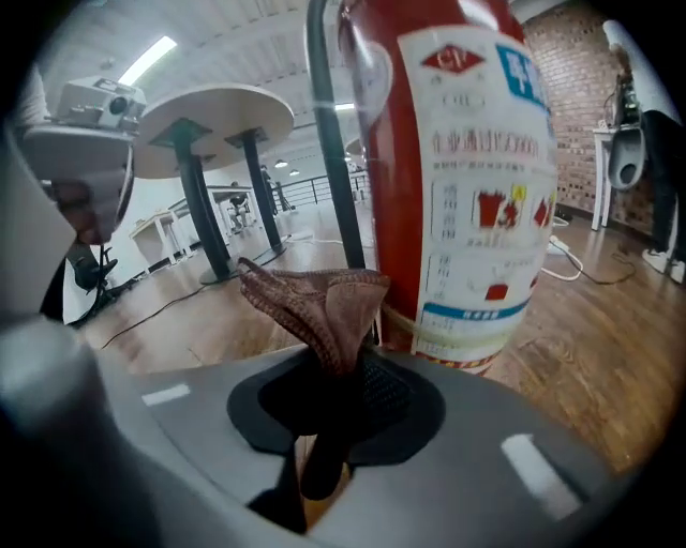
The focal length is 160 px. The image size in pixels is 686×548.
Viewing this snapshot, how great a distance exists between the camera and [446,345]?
7.9 centimetres

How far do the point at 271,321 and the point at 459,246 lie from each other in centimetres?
38.7

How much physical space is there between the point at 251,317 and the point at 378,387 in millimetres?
404

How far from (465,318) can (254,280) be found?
12.0 cm

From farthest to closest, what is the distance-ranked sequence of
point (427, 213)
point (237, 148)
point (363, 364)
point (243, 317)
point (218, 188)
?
point (218, 188) > point (237, 148) > point (243, 317) > point (363, 364) > point (427, 213)

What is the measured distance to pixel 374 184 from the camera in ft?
0.275

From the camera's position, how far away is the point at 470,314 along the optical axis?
66 mm

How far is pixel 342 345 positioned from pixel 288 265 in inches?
24.17

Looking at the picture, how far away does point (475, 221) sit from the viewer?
49mm

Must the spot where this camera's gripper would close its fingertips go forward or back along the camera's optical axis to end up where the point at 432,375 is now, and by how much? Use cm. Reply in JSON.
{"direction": "back", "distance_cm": 4.5}

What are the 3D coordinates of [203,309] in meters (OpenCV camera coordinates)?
(-0.487, 0.138, 0.452)

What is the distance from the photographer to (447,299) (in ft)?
0.224

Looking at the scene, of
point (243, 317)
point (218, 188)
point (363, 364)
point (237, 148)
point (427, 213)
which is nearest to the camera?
point (427, 213)

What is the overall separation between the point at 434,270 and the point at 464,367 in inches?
3.12

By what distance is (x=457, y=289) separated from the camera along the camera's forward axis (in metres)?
0.063

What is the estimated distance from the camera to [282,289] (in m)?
0.095

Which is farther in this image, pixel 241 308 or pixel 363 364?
pixel 241 308

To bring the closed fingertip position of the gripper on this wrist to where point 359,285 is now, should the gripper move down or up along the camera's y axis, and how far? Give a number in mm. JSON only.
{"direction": "up", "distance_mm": 44}

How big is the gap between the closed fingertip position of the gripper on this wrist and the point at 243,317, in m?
0.386

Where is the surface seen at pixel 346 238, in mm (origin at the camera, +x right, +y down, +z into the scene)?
(3, -23, 112)

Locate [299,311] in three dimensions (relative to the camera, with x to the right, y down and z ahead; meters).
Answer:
(-0.024, 0.023, 0.087)

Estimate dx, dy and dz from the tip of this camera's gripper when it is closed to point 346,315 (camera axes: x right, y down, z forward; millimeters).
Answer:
(9, -27, -14)

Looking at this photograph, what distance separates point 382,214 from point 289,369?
0.310 ft

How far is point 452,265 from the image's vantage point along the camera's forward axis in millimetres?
61

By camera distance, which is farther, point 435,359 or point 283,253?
point 283,253

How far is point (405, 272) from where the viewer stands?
84 millimetres

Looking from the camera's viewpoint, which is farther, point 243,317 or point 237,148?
point 237,148
